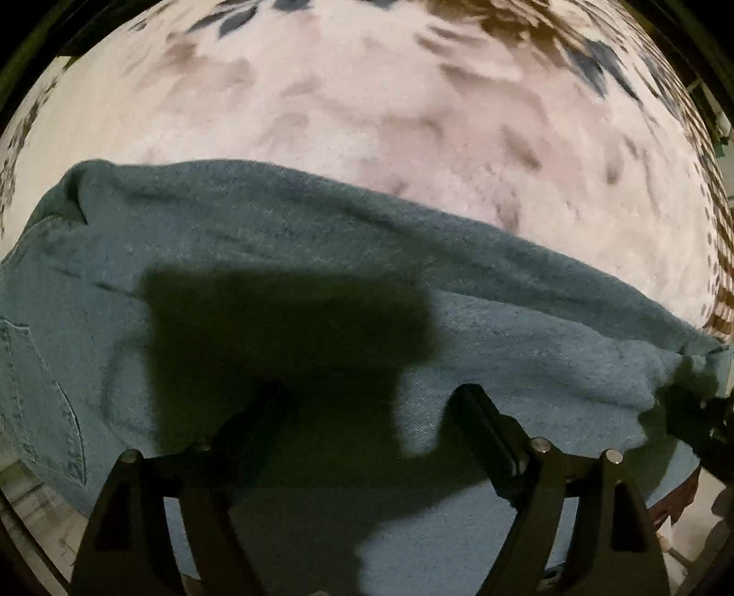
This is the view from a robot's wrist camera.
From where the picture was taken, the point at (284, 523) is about 10.5 centimetres away.
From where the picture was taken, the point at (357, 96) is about 9.4 centimetres away.
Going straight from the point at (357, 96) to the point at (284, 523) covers 20.1 centimetres.
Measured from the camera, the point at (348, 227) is 10.0 centimetres away.
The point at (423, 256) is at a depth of 10.2 centimetres.
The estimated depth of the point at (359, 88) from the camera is 9.4 centimetres.
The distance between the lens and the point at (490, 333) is 10.3 centimetres.
